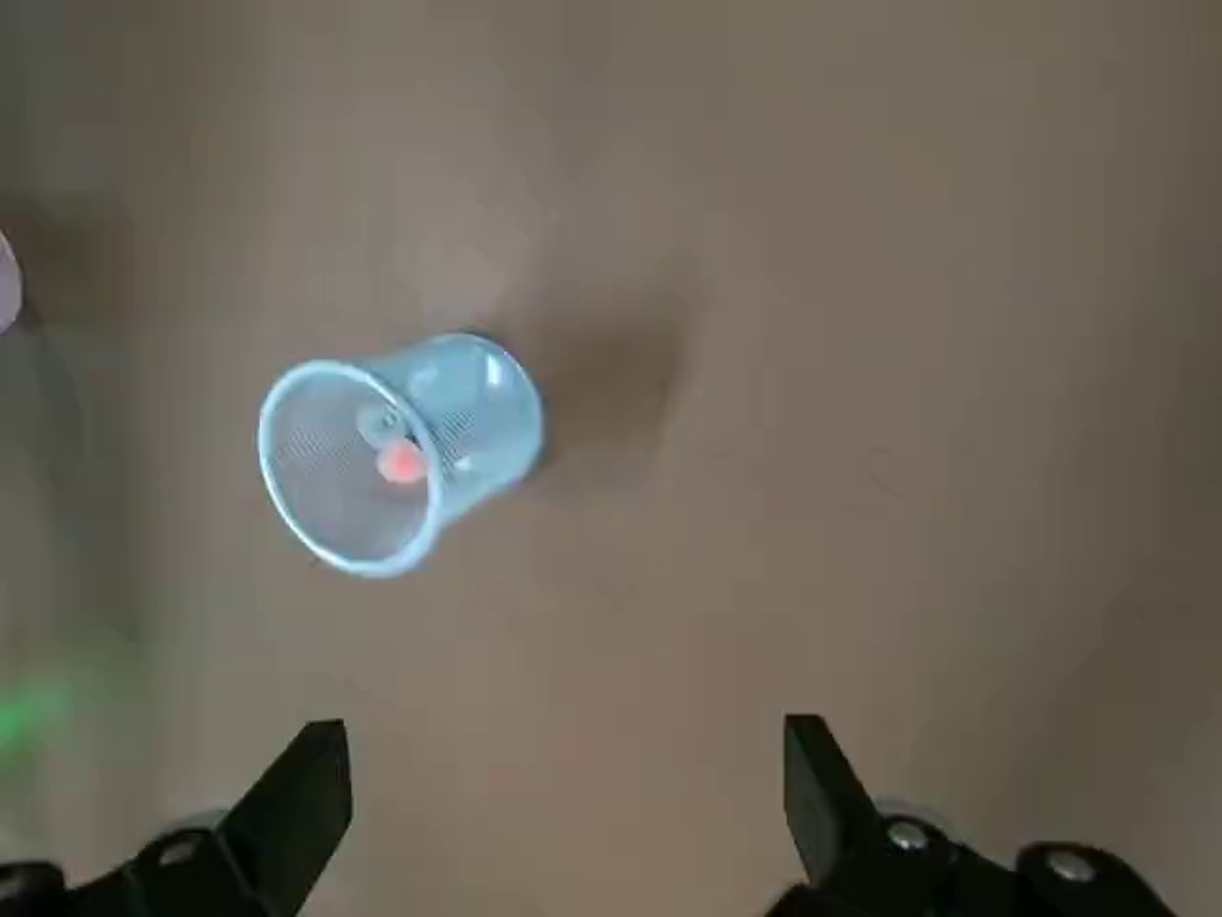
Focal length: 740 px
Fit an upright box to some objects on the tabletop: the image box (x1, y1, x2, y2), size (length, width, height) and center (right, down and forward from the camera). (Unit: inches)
1. blue mesh cup: [258, 334, 544, 577]; [3.5, 3.4, 3.9]; [-3.5, -0.3, 13.4] in

